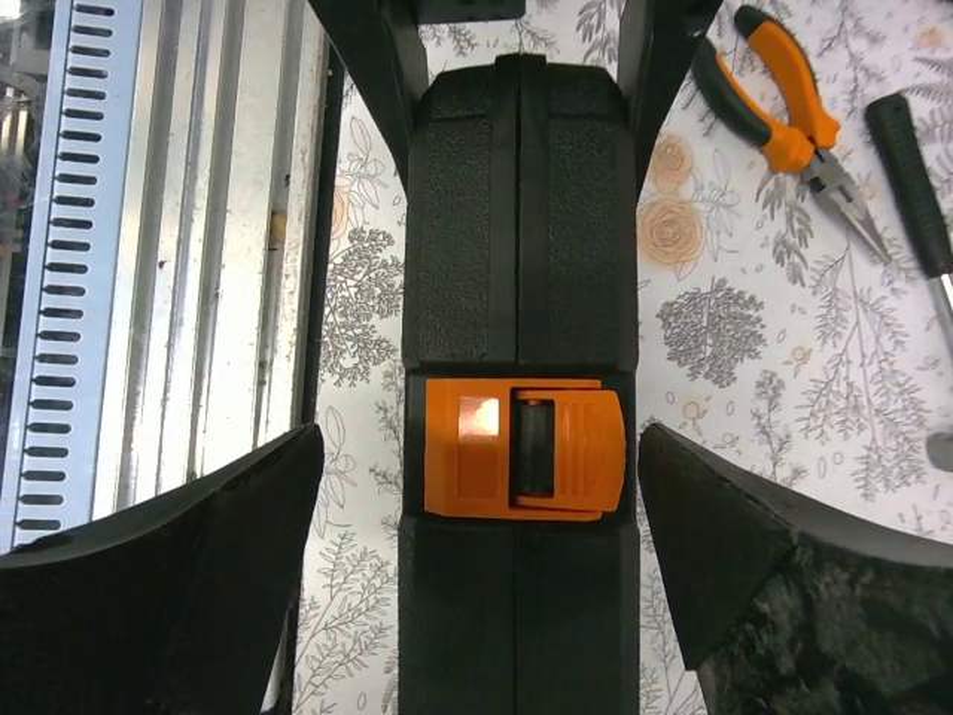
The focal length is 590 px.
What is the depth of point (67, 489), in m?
0.272
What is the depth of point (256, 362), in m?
0.288
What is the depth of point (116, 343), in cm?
27.9
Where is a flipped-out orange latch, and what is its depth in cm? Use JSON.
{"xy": [517, 447], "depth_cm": 15.5}
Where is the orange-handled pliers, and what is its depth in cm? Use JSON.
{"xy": [795, 148], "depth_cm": 31.2}
